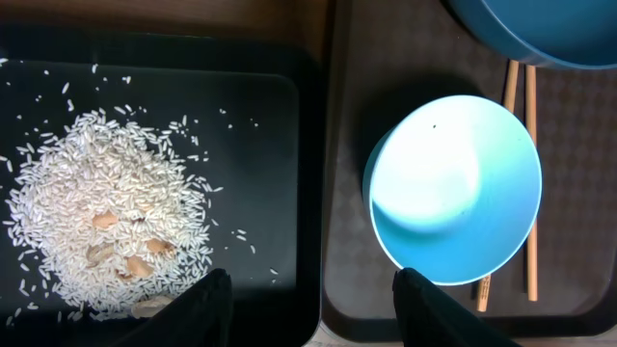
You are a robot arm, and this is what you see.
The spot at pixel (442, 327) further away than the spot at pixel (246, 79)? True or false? False.
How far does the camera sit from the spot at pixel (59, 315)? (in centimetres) 20.0
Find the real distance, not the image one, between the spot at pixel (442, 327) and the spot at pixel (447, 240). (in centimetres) 19.2
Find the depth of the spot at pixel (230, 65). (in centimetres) 19.8
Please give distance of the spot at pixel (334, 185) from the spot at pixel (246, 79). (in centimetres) 9.5
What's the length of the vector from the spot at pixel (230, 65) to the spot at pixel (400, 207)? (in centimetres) 15.6
